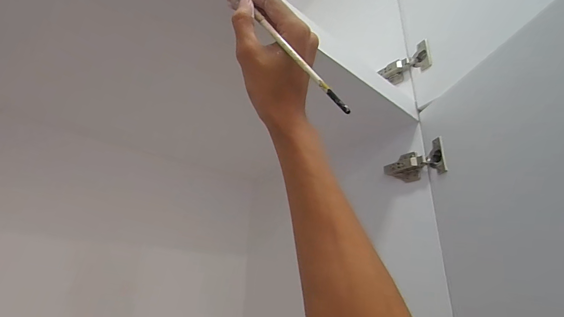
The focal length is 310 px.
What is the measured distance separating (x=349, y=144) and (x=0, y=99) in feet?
2.138

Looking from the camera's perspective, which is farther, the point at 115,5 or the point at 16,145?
the point at 115,5

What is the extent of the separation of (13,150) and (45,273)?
9.37 inches

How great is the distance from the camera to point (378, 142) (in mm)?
637

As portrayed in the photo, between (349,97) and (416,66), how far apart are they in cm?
14.3

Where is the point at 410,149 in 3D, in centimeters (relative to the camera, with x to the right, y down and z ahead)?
(24.1, -1.7, 59.0)

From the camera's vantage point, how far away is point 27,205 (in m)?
0.583

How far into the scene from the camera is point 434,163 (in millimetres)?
528

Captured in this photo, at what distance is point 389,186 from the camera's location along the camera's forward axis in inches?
23.71

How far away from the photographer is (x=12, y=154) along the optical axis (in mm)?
565

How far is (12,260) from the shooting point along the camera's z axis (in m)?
0.566

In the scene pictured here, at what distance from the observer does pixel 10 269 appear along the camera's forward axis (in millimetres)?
562

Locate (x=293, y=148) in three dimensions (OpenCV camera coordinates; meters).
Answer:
(0.010, -0.009, 0.278)

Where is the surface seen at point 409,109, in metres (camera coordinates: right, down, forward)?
(0.244, -0.094, 0.600)

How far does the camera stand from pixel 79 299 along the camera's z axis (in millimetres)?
624

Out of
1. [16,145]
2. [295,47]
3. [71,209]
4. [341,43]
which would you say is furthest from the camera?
[341,43]

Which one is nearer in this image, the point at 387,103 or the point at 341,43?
the point at 387,103

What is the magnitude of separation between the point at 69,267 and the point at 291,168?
58.9cm

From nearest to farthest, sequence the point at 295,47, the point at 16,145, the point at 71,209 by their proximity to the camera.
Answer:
the point at 295,47 < the point at 16,145 < the point at 71,209

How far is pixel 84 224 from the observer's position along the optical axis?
2.120ft

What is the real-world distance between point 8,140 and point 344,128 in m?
0.640

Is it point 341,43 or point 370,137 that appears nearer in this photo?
point 370,137

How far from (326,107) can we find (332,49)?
14.4 centimetres
